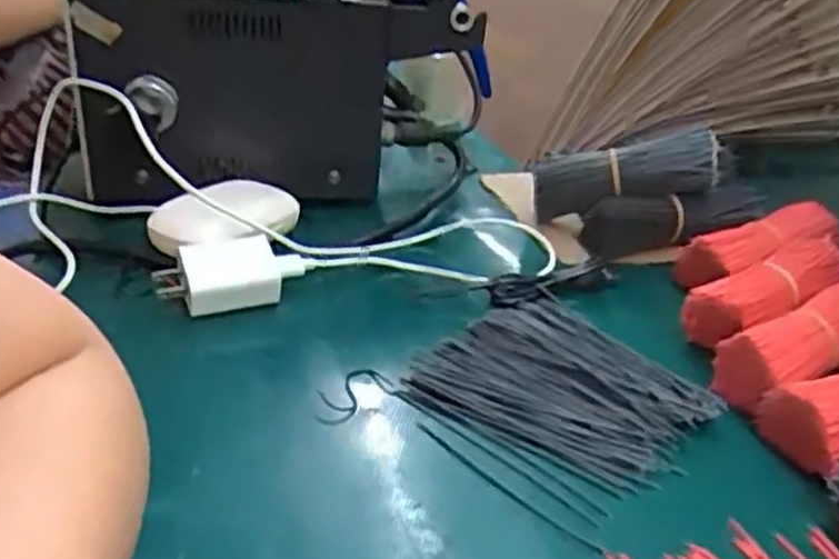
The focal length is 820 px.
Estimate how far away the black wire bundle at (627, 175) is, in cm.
54.3
